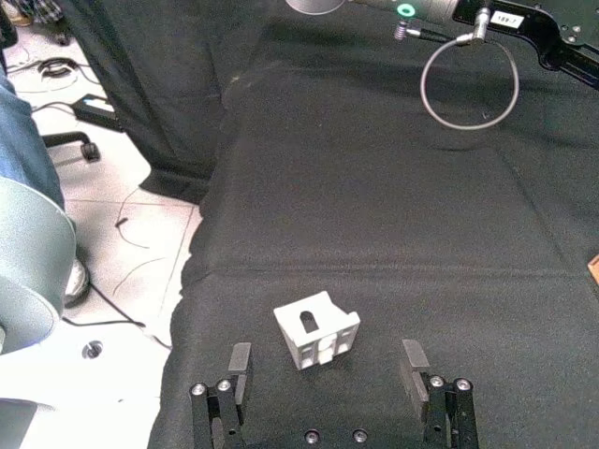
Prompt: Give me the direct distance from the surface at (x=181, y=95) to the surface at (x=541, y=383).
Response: 107.6 centimetres.

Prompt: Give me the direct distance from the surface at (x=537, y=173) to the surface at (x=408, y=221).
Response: 13.5 centimetres.

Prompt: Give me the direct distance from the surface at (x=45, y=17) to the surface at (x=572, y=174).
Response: 265.1 centimetres.

